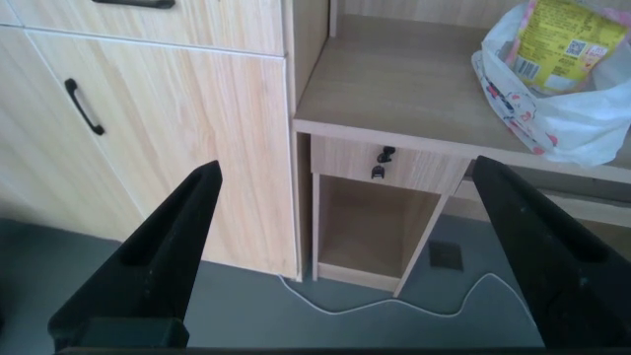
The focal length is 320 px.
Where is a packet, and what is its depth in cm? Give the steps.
Pixel: (568, 37)
Edge pixels: (519, 28), (594, 65)
Size in the image = √((594 - 519)² + (65 - 28)²) = 84 px
True size ≈ 14.0 cm
Distance = focal length · true size / size in the image = 320 · 14.0 / 84 = 53.3 cm
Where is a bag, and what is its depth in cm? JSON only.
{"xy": [570, 126], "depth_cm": 44.0}
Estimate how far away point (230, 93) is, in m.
0.538
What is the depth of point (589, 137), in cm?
44.3
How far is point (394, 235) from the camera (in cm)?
105.7
